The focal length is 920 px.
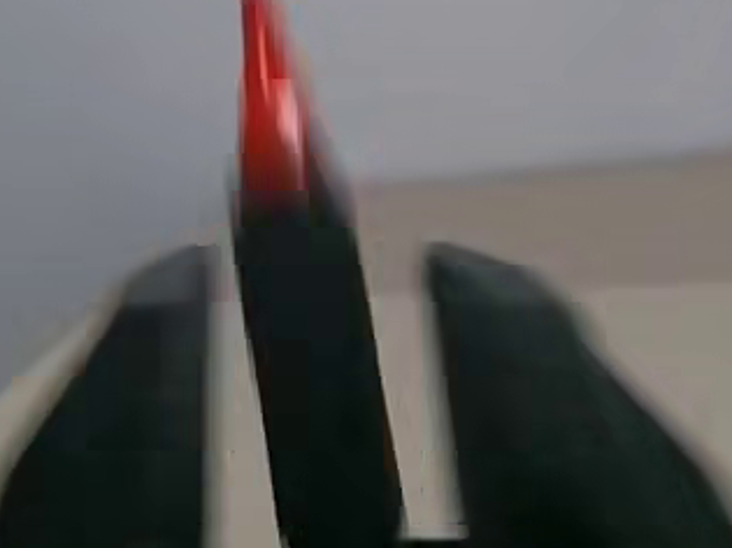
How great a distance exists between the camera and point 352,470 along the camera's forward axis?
8.7 cm

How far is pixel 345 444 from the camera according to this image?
0.287 ft

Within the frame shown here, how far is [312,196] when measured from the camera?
9.3 centimetres

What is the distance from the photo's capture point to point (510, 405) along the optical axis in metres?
0.072

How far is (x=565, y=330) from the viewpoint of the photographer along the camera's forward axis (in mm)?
81
